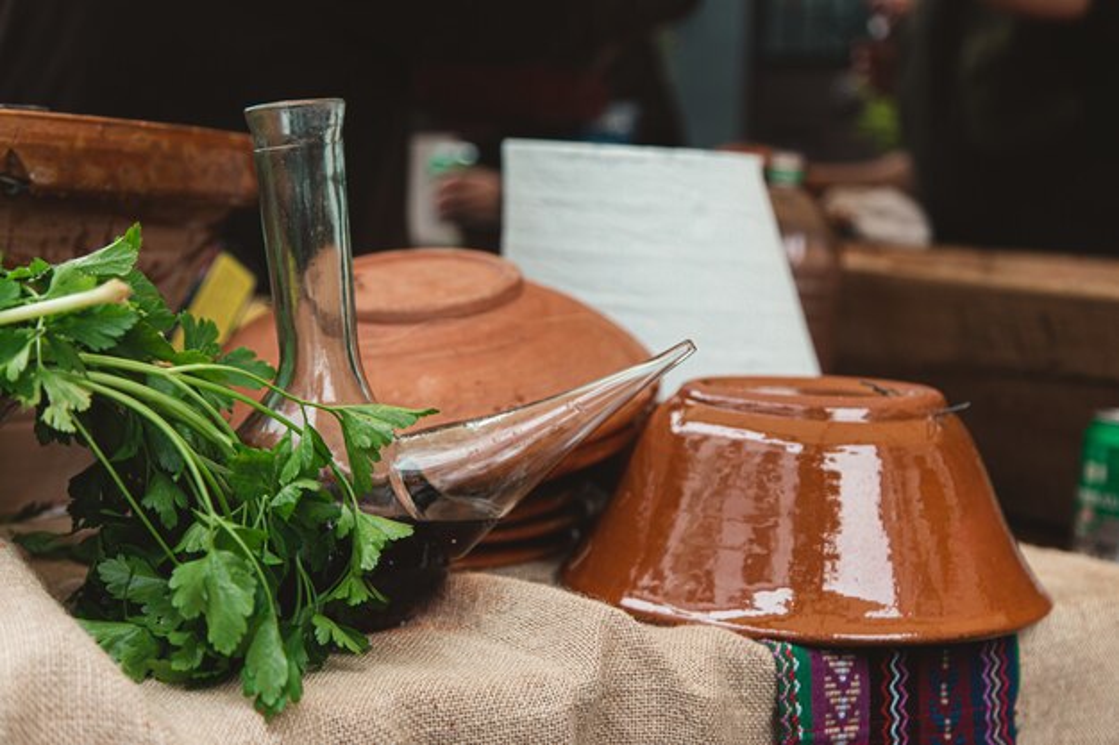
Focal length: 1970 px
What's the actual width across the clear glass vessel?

250 mm

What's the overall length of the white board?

263 mm

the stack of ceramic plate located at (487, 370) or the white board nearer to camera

The stack of ceramic plate

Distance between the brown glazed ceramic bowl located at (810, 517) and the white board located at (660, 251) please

338 mm

